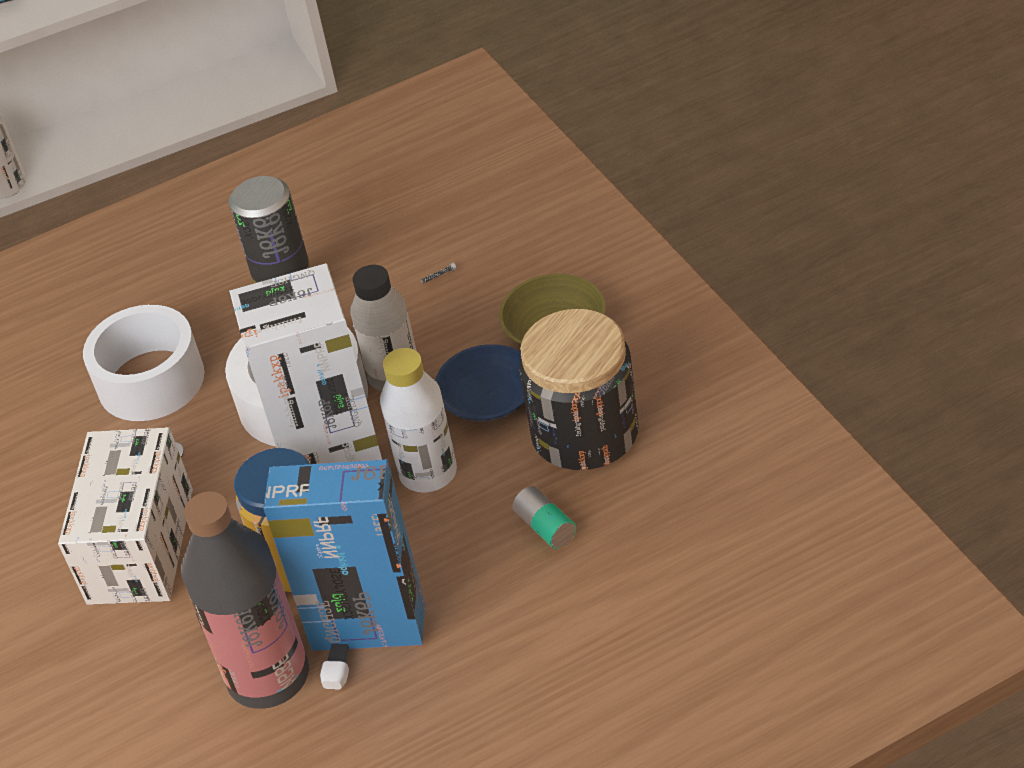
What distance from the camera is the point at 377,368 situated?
5.300ft

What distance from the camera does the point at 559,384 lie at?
4.835ft

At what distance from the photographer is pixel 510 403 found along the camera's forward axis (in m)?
1.602

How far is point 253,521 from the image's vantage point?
1.435 m

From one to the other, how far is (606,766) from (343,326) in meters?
0.375

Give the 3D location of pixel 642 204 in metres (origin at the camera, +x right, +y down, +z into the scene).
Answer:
(0.207, -0.284, 3.012)

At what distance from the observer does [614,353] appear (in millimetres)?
1484

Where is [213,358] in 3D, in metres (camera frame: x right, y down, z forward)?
(-0.266, -0.023, 1.691)

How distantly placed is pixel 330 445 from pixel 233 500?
12.2 cm

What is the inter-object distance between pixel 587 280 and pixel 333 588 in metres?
0.408

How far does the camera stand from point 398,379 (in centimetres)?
146.9

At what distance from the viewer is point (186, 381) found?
1.645 m

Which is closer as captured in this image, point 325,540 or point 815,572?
point 325,540

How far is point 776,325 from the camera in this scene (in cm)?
279.1

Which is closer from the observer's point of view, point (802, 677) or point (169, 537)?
point (802, 677)

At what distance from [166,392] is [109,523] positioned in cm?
19.6

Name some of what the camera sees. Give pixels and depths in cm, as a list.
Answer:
- can (268, 228): 162.6 cm

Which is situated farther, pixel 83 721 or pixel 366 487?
pixel 83 721
